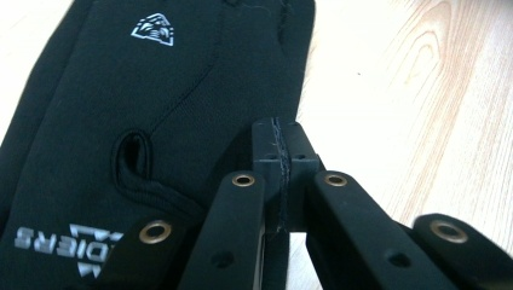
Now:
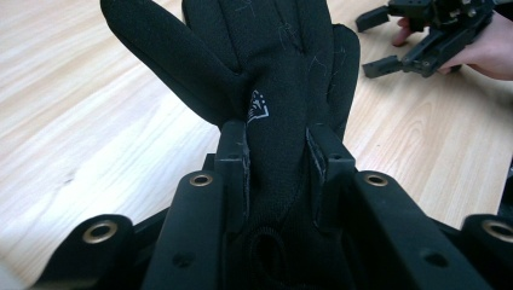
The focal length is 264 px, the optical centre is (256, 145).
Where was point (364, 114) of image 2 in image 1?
[334, 16]
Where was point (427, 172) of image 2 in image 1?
[449, 120]
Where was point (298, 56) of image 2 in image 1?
moved
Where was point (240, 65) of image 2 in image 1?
out of view
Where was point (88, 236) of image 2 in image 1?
on the gripper
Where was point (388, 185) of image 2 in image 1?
on the gripper
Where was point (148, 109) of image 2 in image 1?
out of view
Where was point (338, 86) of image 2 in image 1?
moved
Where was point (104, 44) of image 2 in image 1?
out of view
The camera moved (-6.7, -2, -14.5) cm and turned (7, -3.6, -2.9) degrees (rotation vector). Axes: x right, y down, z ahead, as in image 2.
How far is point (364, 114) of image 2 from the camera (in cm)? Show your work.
Same point in image 1: (334, 16)
Lens distortion: small
Without the rotation = (334, 16) rotated by (-7, 3.6, 2.9) degrees = (354, 56)
Shift in y = 56 - 114 = -58 px
Pixels from centre = 56 - 145 = -89 px
Depth = (focal length · move down - pixels from centre · move ahead) / shift = (264 · (-2) - (-89) · (-14.5)) / (-58) = (-528 - 1290.5) / (-58) = -1818.5 / (-58) = 31.4 cm
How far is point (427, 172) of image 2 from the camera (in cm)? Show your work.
Same point in image 1: (449, 120)
Lens distortion: small
Without the rotation = (449, 120) rotated by (-7, 3.6, 2.9) degrees = (476, 163)
Shift in x = 476 - 427 = 49 px
Pixels from centre = 476 - 256 = 220 px
Depth = (focal length · move right - pixels from centre · move ahead) / shift = (264 · (-6.7) - 220 · (-14.5)) / 49 = (-1768.8 - (-3190)) / 49 = 1421.2 / 49 = 29.0 cm
